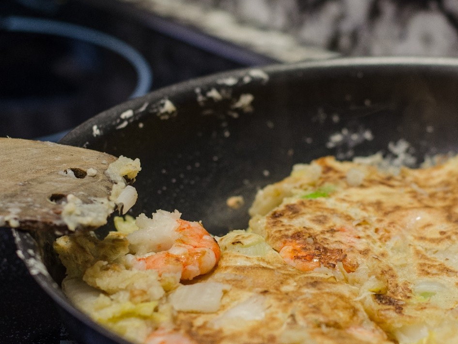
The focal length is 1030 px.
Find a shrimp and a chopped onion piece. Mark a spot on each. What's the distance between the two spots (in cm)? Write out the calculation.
Shrimp: pixel (172, 246), depth ≈ 41.6 cm
Chopped onion piece: pixel (198, 297), depth ≈ 39.0 cm
Offset in the image plane ≈ 2.1 cm
Depth offset = 41.6 − 39.0 = 2.6 cm
Straight-line distance = √(offset in the image plane² + depth offset²) = √(2.1² + 2.6²) = 3.3 cm
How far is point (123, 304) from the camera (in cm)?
38.4
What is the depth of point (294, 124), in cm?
52.7
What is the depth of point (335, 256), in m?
0.43
